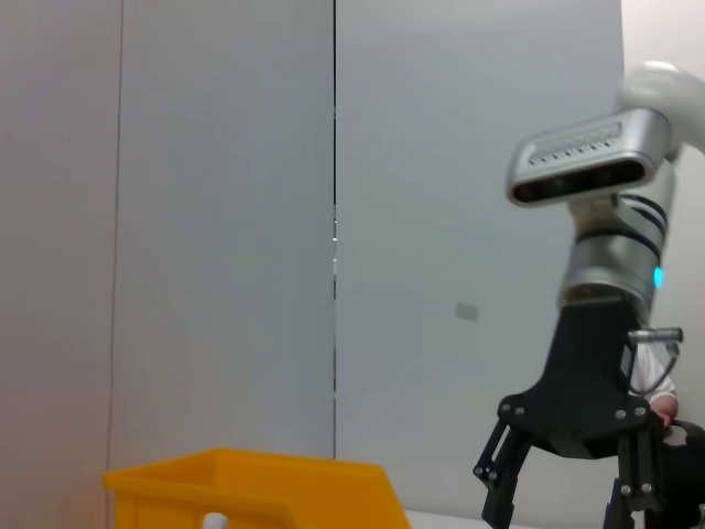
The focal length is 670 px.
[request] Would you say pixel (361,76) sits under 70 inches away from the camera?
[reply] yep
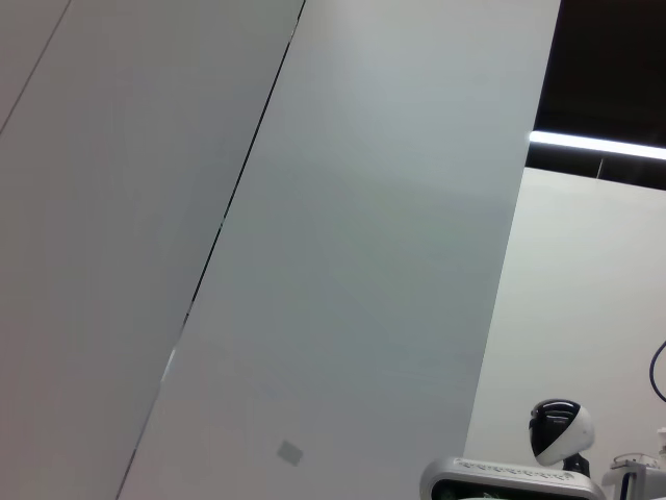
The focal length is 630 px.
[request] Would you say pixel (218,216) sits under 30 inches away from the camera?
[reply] nope
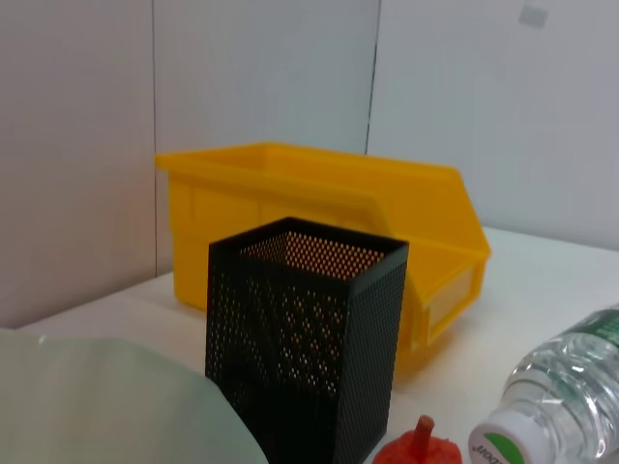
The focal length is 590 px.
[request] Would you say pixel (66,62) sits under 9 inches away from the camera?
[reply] nope
